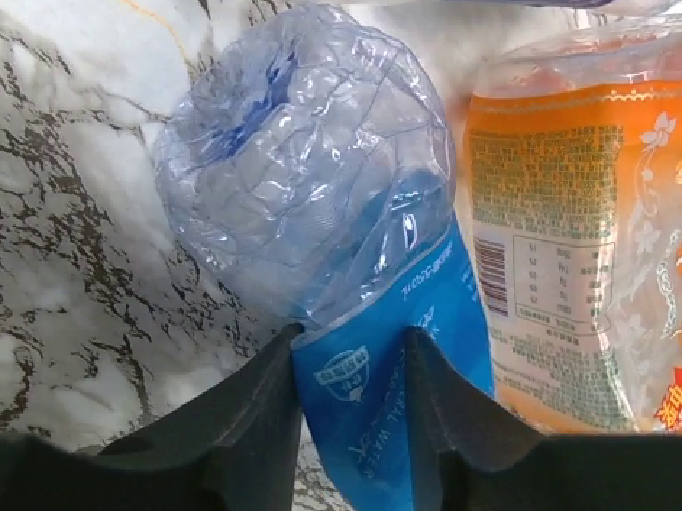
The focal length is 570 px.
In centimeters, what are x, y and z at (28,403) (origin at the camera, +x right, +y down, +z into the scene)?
(-7.0, 3.3, 13.1)

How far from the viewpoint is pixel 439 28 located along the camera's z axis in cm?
18.5

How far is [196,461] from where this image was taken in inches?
2.48

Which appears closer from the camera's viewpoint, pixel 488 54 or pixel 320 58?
pixel 320 58

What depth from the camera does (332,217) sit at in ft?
0.421

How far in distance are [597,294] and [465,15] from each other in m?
0.102

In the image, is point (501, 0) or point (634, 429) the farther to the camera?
point (634, 429)

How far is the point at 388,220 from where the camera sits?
132 millimetres

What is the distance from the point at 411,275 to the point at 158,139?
0.227 ft

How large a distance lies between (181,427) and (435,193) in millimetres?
83

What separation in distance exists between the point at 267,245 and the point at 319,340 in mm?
25

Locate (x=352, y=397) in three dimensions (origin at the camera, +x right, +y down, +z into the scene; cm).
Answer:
(0.3, 3.3, 13.0)

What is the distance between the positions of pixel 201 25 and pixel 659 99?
0.393 feet

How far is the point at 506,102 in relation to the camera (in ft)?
0.545

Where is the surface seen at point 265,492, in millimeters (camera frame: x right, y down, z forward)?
(-12, 38, 91)

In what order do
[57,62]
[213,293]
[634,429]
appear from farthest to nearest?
1. [634,429]
2. [213,293]
3. [57,62]

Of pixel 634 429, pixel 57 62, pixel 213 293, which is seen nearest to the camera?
pixel 57 62

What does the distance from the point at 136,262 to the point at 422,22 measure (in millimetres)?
114

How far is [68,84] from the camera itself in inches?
5.00

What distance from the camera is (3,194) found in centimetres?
12.3

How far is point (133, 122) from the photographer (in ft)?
0.446

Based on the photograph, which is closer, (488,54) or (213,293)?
(213,293)

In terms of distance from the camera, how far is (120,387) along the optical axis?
0.143m
